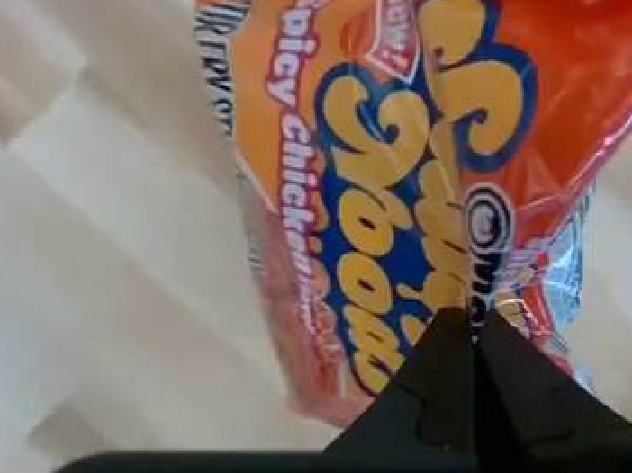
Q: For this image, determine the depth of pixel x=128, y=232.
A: 24.0cm.
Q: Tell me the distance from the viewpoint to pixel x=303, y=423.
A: 26.0cm.
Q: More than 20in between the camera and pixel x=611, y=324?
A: No.
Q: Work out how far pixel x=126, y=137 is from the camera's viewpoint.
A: 23.1cm.
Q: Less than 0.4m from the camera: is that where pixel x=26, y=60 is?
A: Yes.
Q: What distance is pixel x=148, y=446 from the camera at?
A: 26.2cm.
